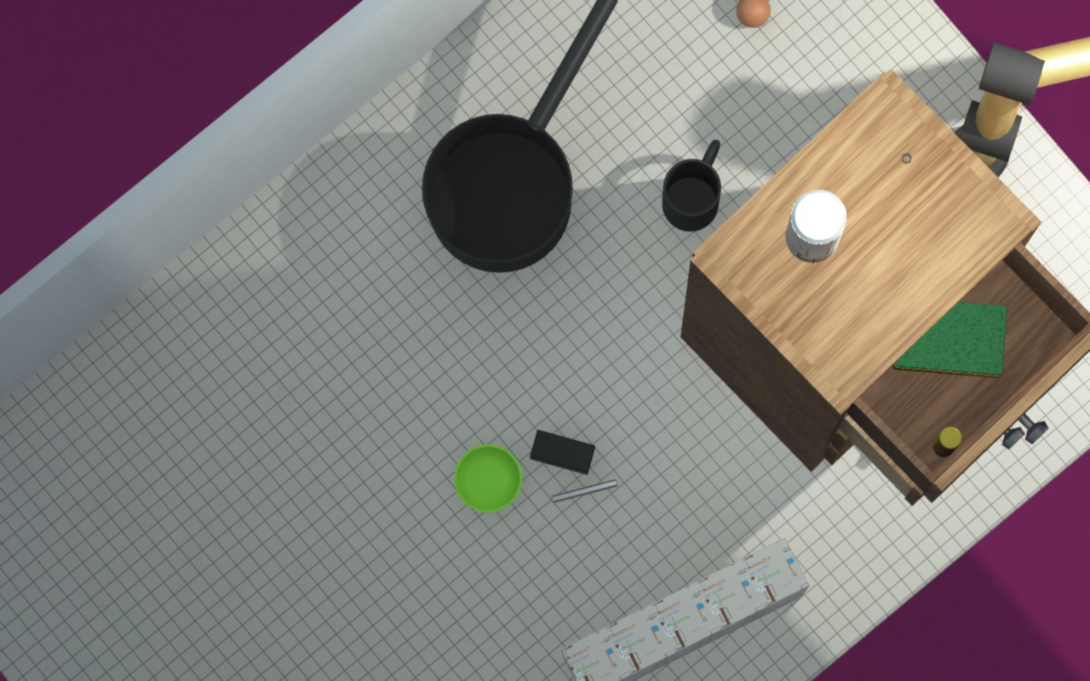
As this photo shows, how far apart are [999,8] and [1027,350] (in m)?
1.55

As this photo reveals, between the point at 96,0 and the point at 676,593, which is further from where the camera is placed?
the point at 96,0

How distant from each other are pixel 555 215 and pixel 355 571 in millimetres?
467

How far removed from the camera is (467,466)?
4.60 meters

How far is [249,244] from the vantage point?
4.64 metres

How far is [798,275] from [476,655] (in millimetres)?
773

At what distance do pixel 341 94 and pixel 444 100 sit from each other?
174 millimetres

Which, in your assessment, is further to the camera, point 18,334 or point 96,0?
point 96,0

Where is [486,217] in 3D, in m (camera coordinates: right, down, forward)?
(-0.067, -0.141, 4.640)

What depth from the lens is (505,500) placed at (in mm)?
4593

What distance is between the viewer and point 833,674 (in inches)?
217.15

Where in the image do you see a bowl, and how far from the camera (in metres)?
(488, 477), 4.602 metres

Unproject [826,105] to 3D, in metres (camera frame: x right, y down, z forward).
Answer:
(0.323, -0.271, 4.654)

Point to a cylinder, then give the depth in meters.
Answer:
(947, 442), 4.056 meters

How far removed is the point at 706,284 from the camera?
13.365 feet

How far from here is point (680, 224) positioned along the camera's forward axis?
4598mm

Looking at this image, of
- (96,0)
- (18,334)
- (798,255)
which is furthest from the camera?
(96,0)

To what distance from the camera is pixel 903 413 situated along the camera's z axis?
13.607 feet

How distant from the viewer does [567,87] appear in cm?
456.1
